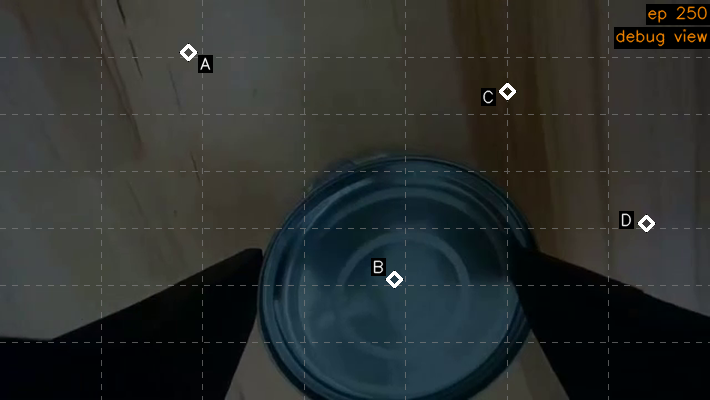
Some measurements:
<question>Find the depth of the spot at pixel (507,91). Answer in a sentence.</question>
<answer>Relative to the camera, the spot at pixel (507,91) sits at a depth of 4.6 in.</answer>
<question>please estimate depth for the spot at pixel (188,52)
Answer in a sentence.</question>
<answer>In camera coordinates, the spot at pixel (188,52) has a depth of 4.2 in.</answer>
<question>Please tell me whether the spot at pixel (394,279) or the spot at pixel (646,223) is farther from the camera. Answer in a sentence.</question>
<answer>Between the spot at pixel (394,279) and the spot at pixel (646,223), the one lying at greater depth is the spot at pixel (646,223).</answer>
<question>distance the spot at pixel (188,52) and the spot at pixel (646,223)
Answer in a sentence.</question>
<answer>The spot at pixel (188,52) and the spot at pixel (646,223) sit about 6.7 in from each other.</answer>
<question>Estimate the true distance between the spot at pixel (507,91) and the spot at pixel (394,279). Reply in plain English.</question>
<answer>Straight-line distance, the spot at pixel (507,91) to the spot at pixel (394,279): 2.8 in.</answer>
